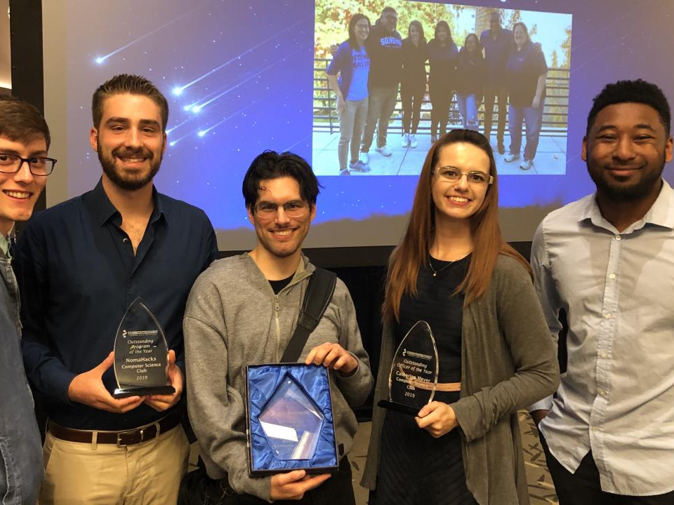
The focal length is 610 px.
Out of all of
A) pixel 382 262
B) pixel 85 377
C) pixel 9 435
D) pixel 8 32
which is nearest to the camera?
pixel 9 435

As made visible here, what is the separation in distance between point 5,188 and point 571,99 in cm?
464

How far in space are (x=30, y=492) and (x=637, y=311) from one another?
1695 millimetres

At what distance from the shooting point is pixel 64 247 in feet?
5.90

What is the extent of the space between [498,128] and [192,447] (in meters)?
3.34

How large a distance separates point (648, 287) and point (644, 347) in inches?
6.8

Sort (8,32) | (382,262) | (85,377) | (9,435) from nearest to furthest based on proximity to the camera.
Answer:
1. (9,435)
2. (85,377)
3. (382,262)
4. (8,32)

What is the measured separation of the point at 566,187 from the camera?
5144 millimetres

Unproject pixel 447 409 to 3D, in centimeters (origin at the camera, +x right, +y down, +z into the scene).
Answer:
(29, 41, 161)

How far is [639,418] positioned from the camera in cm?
184

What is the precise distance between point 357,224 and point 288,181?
2876 mm

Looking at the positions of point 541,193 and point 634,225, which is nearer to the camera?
point 634,225

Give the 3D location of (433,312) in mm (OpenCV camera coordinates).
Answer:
(267, 167, 1723)

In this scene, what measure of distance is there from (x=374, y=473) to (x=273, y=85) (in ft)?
9.92

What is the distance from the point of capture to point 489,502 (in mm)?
1696

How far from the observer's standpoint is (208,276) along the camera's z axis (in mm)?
1728

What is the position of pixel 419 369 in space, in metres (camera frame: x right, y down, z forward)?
(0.22, 0.31, 1.66)

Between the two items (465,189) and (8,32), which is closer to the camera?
(465,189)

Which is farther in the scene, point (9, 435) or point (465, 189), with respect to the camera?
point (465, 189)

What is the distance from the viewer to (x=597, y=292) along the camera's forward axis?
1.88m

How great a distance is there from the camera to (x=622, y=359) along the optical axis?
184cm

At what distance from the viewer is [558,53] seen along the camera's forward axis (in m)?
4.94

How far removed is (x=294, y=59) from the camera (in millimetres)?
4224
